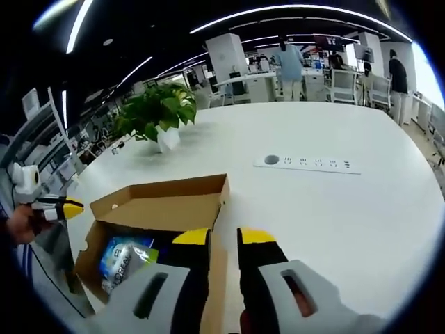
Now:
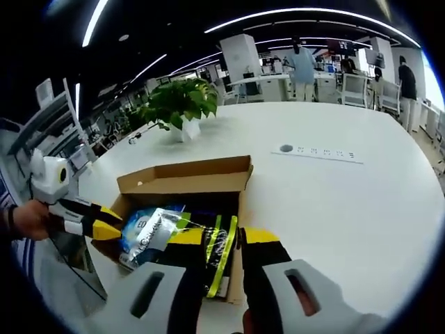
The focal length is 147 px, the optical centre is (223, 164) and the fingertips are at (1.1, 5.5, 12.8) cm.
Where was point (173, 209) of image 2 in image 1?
[142, 243]
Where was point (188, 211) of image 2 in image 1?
[156, 247]
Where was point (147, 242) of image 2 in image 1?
[121, 276]
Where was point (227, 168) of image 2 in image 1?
[201, 189]
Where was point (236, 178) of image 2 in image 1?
[210, 201]
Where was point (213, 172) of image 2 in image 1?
[187, 193]
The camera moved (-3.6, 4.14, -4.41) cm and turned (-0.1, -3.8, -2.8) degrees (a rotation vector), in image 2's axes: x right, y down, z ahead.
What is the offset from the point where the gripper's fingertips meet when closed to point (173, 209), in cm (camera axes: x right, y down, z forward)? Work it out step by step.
In image 1: (142, 243)
Lens distortion: too large to triangulate
Depth ≈ 24.5 cm
Right of the camera ≈ -8.9 cm
Down from the camera ≈ 8.0 cm
From the fingertips = (right, down, depth) − fingertips = (-8.9, 8.0, 24.5) − (1.1, 5.5, 12.8) = (-10.0, 2.5, 11.7) cm
Between the fingers? no
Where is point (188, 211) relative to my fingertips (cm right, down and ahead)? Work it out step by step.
In image 1: (156, 247)
Lens distortion: too large to triangulate
Depth ≈ 23.1 cm
Right of the camera ≈ -5.7 cm
Down from the camera ≈ 7.8 cm
From the fingertips = (right, down, depth) − fingertips = (-5.7, 7.8, 23.1) − (1.1, 5.5, 12.8) = (-6.8, 2.3, 10.3) cm
Between the fingers? no
